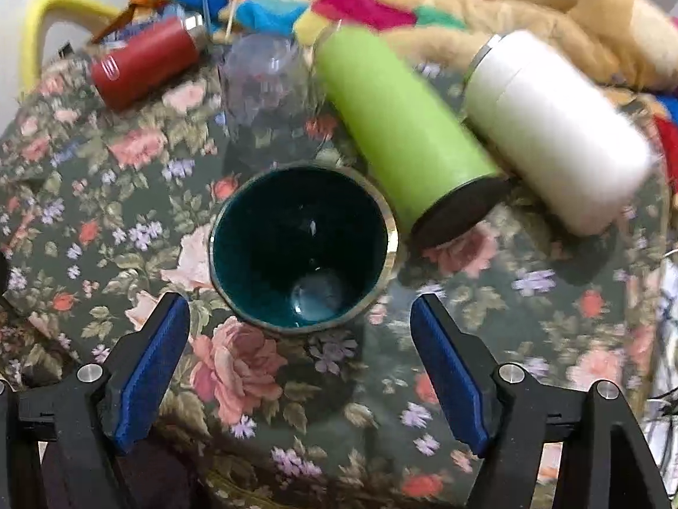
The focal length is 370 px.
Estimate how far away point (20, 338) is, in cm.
27.6
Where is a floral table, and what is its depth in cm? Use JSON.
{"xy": [84, 230], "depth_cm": 26.6}
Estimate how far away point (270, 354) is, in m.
0.198
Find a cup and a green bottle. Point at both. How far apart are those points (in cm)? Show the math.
Cup: at (301, 248), depth ≈ 18.9 cm
Green bottle: at (401, 136), depth ≈ 19.7 cm
Gap in the image plane ≈ 8.3 cm
Depth gap = 19.7 − 18.9 = 0.8 cm
Straight-line distance = √(gap in the image plane² + depth gap²) = √(8.3² + 0.8²) = 8.3 cm
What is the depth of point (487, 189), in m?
0.178
